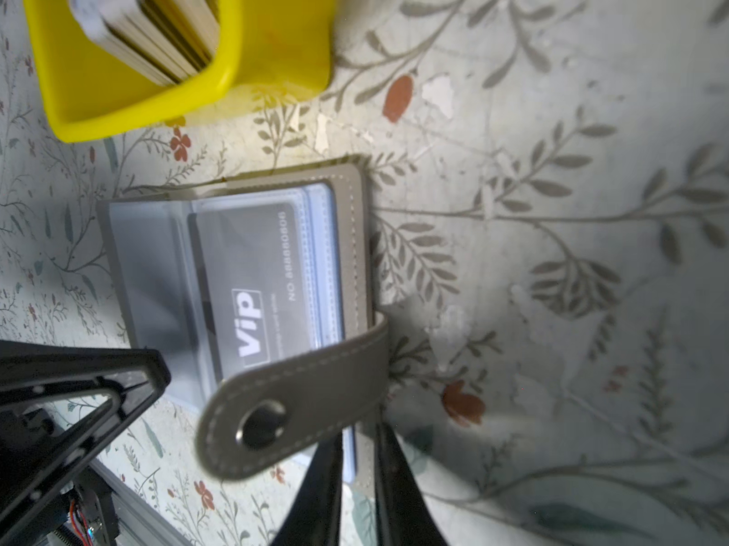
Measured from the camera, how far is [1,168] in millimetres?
271

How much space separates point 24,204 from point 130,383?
0.877 ft

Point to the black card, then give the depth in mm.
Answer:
(245, 265), 108 mm

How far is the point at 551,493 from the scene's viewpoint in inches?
3.17

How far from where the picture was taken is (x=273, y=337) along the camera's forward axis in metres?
0.11

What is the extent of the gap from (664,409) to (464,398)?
0.04 metres

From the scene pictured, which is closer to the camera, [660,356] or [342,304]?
[660,356]

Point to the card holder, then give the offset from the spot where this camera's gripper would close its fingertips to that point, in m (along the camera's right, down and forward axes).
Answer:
(357, 226), offset (0.001, -0.061, -0.007)

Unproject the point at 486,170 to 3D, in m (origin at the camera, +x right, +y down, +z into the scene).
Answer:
(0.029, -0.023, 0.073)

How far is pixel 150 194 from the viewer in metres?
0.14

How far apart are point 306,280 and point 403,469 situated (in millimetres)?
55

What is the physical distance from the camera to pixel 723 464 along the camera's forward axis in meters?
0.06

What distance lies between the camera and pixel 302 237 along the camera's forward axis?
94 mm

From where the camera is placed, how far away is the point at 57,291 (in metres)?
0.26

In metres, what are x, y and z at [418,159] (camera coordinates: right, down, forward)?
(0.014, -0.028, 0.080)

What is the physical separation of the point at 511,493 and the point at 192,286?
0.425 feet

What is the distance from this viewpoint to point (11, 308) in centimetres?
35.7

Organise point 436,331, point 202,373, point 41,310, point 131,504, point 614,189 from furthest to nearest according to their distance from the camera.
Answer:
1. point 41,310
2. point 131,504
3. point 202,373
4. point 436,331
5. point 614,189

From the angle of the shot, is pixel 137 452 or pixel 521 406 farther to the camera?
pixel 137 452
